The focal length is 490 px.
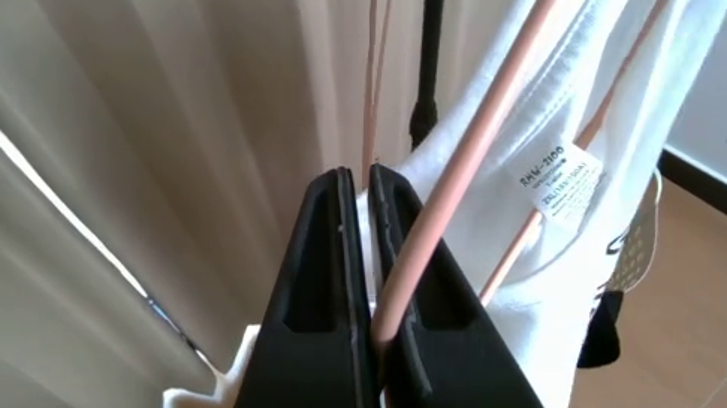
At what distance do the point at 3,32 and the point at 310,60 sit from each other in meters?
0.431

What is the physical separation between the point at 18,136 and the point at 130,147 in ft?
0.468

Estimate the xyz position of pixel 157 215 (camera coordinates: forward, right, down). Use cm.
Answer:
(78.1, -34.0, 2.0)

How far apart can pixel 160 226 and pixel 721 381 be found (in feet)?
4.338

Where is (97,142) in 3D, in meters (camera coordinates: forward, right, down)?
(0.635, -0.361, -0.084)

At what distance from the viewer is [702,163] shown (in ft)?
5.462

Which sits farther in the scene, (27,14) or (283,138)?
(283,138)

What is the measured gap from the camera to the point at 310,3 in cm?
72.7

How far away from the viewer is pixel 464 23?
971mm

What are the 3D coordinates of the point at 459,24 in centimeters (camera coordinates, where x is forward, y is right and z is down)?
(96.1, 18.3, -34.6)

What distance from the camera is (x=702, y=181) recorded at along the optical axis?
1634 mm

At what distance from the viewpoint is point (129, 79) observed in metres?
0.611

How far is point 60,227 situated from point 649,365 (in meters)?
1.334

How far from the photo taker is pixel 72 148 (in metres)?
0.615

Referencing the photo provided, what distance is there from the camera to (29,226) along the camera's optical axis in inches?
25.08

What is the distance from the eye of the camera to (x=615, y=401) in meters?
1.205

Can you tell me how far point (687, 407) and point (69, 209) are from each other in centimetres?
136.5

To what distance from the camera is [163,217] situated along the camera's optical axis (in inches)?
31.25

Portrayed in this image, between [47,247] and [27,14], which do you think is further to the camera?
[47,247]

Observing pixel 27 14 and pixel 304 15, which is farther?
pixel 304 15

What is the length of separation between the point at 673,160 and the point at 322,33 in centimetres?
141.1
